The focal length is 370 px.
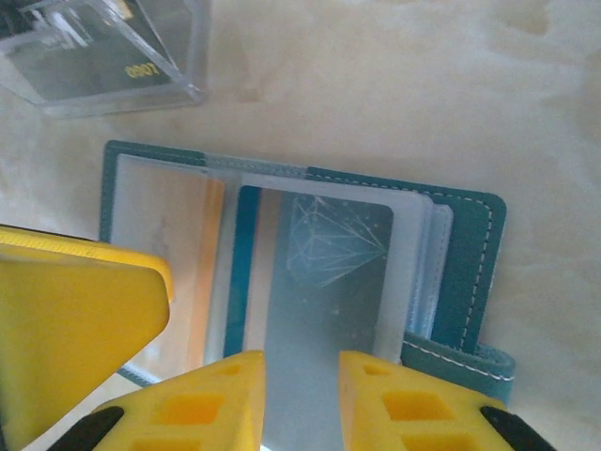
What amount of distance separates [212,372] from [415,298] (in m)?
0.06

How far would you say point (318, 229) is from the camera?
11.1 cm

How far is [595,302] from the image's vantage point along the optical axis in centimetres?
9.0

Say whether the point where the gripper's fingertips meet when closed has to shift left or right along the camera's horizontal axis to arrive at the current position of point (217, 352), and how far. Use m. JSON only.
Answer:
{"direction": "left", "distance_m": 0.031}

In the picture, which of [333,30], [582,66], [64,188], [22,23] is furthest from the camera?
[64,188]

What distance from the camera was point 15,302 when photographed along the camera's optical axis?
0.209ft

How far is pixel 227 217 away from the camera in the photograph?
12.9cm

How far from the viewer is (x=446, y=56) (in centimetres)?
10.3

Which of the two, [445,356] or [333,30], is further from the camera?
[333,30]

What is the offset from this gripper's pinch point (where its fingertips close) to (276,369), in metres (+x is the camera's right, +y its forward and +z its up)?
(-0.009, 0.028, -0.011)

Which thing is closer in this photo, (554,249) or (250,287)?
(554,249)

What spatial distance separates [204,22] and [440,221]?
0.12m

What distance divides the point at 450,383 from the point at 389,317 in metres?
0.03

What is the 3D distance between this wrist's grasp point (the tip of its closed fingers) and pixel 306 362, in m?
0.02

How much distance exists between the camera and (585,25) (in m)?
0.09

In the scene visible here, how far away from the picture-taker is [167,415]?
6.6cm

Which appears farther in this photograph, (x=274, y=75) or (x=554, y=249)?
(x=274, y=75)

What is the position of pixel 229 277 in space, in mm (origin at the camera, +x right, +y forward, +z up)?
(-25, 129, -17)

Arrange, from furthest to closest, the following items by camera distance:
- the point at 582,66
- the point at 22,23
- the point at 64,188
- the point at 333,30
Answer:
the point at 64,188 > the point at 22,23 > the point at 333,30 > the point at 582,66

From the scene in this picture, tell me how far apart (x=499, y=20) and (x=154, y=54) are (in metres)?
0.11

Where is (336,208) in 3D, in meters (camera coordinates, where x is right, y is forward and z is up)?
(0.011, 0.109, 0.006)

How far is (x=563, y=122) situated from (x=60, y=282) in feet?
0.39

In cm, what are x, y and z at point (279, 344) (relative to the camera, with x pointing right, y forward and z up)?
(-0.7, 12.0, -3.7)

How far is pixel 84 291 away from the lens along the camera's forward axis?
76mm

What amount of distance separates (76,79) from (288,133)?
10.2cm

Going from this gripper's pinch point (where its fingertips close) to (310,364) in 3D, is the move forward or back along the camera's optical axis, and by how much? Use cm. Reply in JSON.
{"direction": "forward", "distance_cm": 2.2}

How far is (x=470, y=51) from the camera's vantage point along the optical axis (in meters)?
0.10
